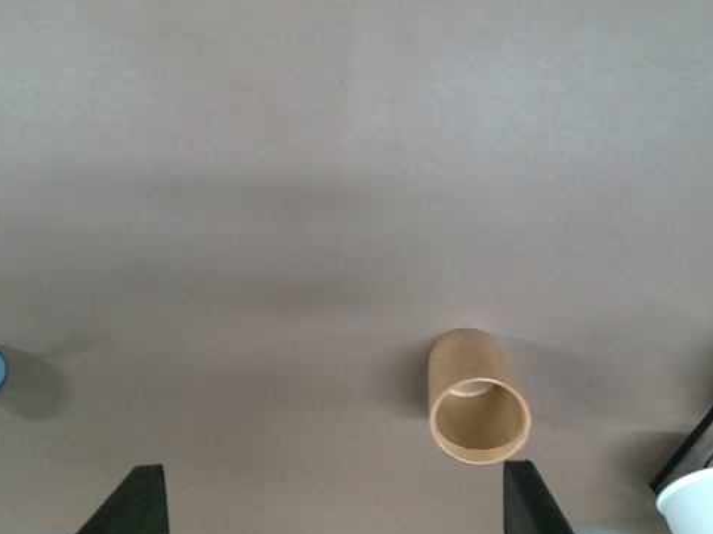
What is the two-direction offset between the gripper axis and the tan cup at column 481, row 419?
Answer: 11.4 centimetres right, 13.2 centimetres down
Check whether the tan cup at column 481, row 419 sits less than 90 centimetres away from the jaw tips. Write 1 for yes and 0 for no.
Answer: 1
